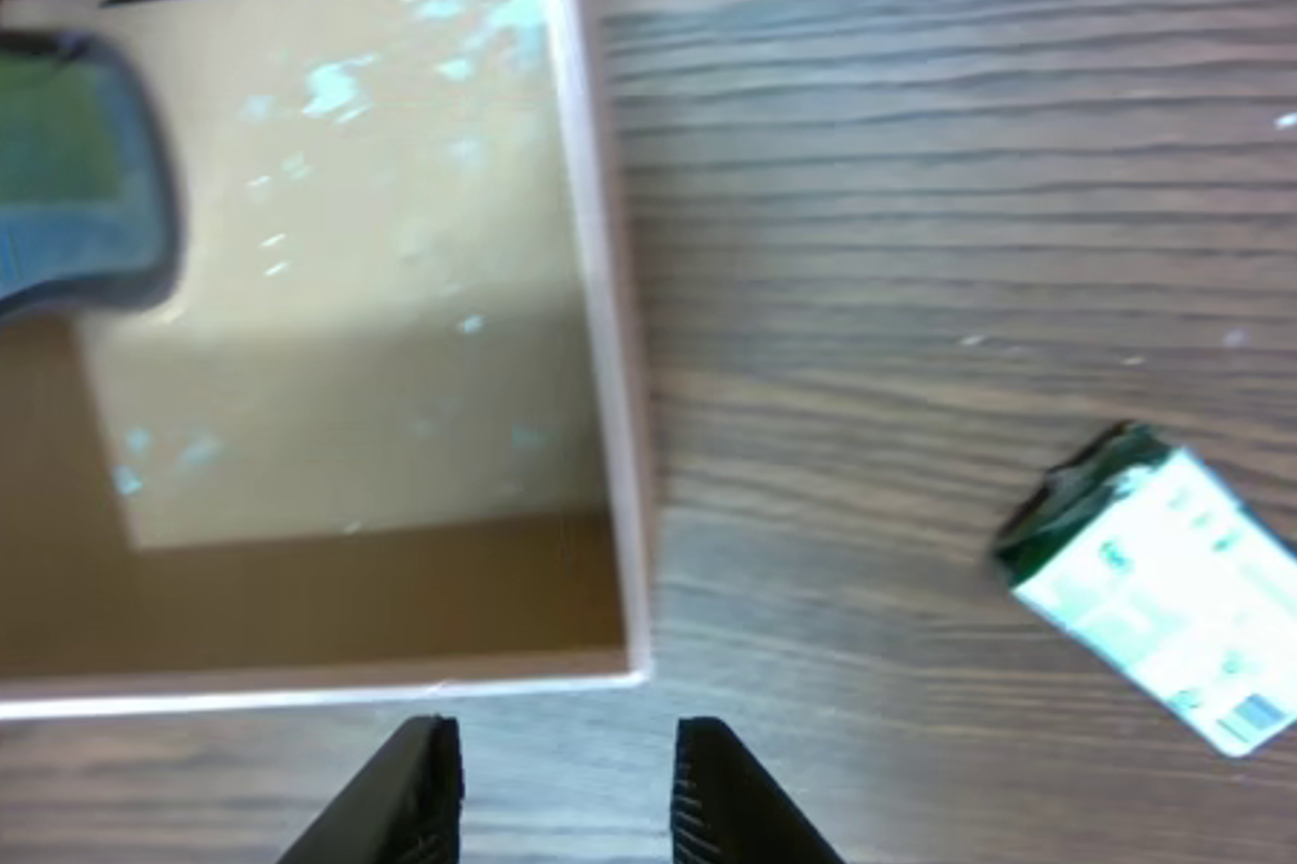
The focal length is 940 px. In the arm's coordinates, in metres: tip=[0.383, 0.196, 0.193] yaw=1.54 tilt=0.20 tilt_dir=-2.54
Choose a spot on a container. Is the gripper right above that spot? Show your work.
Container: pixel (272, 492)
Where the gripper would land: (630, 371)
Error right in the picture ≈ -0.118 m
Error up in the picture ≈ -0.047 m
Picture right, in the arm's axes = (cos(yaw), sin(yaw)) = (cos(1.54), sin(1.54)) = (0.031, 1.000)
Picture up, in the arm's axes = (-sin(yaw), cos(yaw)) = (-1.000, 0.031)
Move = error right × picture right + error up × picture up = -0.118 × (0.031, 1.000) + (-0.047) × (-1.000, 0.031) = (0.043, -0.119) m
New position = tip + move = (0.383, 0.196) + (0.043, -0.119) = (0.426, 0.077) m
Distance to move = √(0.043² + (-0.119)²) = 0.127 m
Lined up (within 0.02 m)? 0.127 ≥ 0.02, so no
